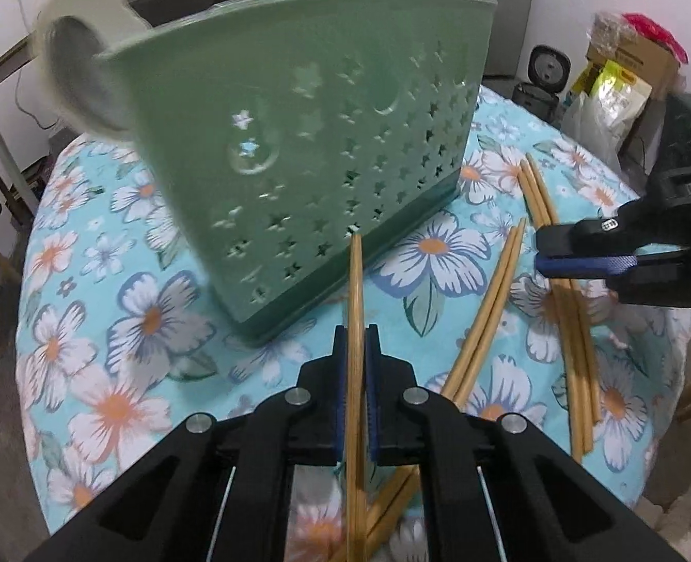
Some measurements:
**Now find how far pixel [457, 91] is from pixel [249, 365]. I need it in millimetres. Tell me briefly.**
A straight line from pixel [249, 365] to pixel [457, 91] would be 176mm long.

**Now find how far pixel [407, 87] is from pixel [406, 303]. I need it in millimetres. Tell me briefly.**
A straight line from pixel [406, 303] to pixel [407, 87] would be 105mm long.

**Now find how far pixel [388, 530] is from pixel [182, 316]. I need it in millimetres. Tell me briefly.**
A straight line from pixel [182, 316] to pixel [388, 530] would be 148mm long.

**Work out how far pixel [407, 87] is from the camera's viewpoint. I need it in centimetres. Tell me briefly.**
The z-distance from the camera to pixel [407, 87] is 11.3cm.

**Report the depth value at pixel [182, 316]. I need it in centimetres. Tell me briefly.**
In this image, the depth of pixel [182, 316] is roughly 16.1cm.

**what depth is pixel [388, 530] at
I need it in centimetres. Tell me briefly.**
The distance from the camera to pixel [388, 530] is 10.1cm.

